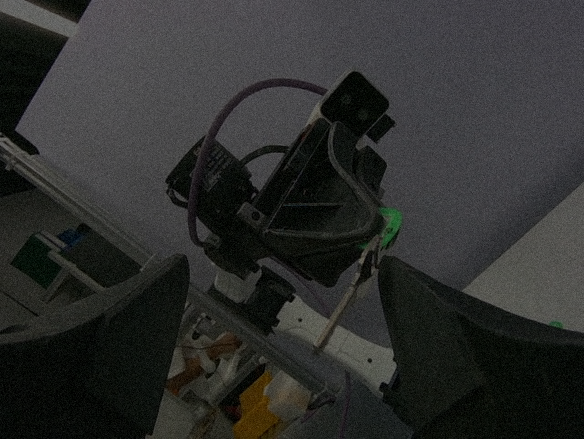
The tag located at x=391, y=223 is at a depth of 6.0 inches.
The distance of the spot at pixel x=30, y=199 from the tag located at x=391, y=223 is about 161.3 inches.
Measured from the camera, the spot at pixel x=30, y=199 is 133.2 inches away.
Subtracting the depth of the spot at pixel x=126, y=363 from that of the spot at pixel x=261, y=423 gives 34.5 inches.
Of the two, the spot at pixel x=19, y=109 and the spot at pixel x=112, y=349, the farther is the spot at pixel x=19, y=109.
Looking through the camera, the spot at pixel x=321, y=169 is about 9.3 inches away.
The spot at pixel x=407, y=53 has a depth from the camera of 26.2 inches.
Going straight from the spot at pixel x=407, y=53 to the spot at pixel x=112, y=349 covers 28.4 inches.
